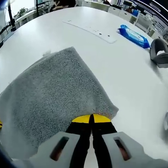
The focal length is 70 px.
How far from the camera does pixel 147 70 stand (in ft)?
0.60

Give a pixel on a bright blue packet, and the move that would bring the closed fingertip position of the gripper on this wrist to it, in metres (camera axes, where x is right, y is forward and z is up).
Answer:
(133, 34), offset (0.213, 0.106, 0.286)

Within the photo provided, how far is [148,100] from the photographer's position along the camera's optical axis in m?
0.14

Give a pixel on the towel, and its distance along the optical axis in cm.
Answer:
[54,101], 11.6 cm

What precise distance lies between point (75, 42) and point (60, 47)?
0.165 feet

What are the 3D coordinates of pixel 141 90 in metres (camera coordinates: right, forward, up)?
(0.150, 0.151, -0.018)

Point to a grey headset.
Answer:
(160, 54)

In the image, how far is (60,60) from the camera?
0.481 ft

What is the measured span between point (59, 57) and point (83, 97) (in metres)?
0.10

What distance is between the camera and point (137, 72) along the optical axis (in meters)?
0.17

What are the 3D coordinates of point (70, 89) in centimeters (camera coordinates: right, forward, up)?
(-2.2, 12.5, -0.9)

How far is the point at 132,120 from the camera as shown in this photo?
121 millimetres

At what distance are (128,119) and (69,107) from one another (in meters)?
0.12

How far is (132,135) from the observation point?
107 mm

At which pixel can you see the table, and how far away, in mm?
(127, 73), 167 mm

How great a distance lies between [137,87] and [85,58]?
0.15 m

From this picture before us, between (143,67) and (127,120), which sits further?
(143,67)

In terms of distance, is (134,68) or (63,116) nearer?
(63,116)

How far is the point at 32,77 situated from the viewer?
129 mm

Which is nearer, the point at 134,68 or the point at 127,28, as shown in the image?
the point at 134,68

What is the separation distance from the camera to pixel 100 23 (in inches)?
11.27
